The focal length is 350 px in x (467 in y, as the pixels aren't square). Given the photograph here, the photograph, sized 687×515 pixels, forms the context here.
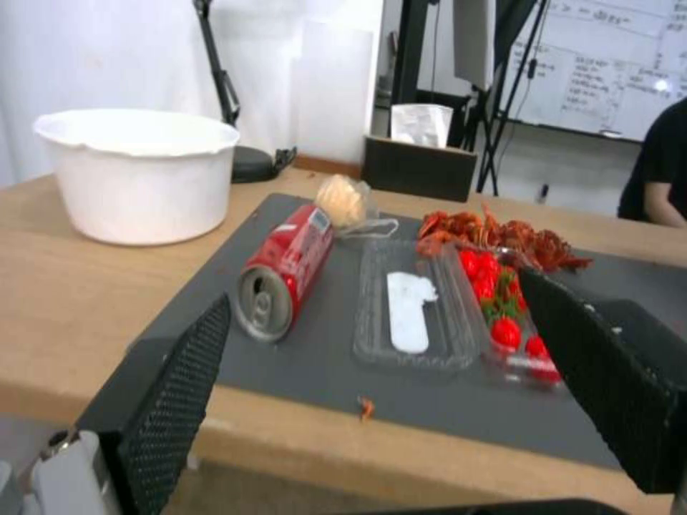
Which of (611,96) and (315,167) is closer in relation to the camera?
(315,167)

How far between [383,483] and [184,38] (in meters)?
0.835

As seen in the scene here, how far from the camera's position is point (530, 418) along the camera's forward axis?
27.8cm

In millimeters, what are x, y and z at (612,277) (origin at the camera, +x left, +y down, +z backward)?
(-415, 17, -525)

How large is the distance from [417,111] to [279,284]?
540 millimetres

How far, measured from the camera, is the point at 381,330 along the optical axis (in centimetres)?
34.0

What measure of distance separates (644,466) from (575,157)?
10.269 feet

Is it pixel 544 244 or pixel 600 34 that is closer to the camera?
pixel 544 244

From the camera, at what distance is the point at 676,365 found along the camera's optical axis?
0.226 ft

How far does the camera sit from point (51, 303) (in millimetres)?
328

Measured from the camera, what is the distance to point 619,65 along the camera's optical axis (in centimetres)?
222.2

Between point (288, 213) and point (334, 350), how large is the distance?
28.9 cm

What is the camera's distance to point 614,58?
2215 millimetres

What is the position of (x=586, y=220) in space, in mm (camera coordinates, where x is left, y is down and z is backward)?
(-539, -69, -758)

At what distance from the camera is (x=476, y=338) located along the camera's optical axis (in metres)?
0.309

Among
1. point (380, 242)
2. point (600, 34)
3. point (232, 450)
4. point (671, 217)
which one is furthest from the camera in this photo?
point (600, 34)

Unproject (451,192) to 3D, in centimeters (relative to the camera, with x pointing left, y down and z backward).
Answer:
(-22.8, -11.0, -72.6)

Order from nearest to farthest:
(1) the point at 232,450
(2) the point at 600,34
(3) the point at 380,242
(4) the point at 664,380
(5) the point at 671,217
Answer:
(4) the point at 664,380
(1) the point at 232,450
(3) the point at 380,242
(5) the point at 671,217
(2) the point at 600,34

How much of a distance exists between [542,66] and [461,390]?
2560 millimetres

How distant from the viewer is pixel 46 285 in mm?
350

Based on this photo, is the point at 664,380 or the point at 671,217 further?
the point at 671,217

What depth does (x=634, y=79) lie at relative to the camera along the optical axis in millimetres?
2238

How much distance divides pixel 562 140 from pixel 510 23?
1722 millimetres
